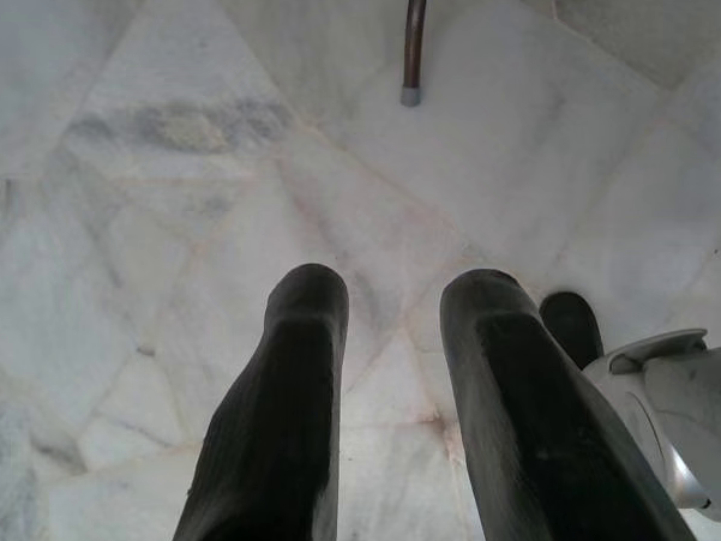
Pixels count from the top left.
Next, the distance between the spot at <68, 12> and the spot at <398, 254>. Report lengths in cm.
65.1 cm

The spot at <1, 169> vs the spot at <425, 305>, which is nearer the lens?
the spot at <425, 305>

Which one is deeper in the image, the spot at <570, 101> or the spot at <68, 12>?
the spot at <68, 12>

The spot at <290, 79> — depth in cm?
67.9 cm

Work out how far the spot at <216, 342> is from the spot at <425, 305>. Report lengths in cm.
30.5 cm

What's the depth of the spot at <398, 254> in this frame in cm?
65.2 cm

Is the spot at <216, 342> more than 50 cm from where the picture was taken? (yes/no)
yes

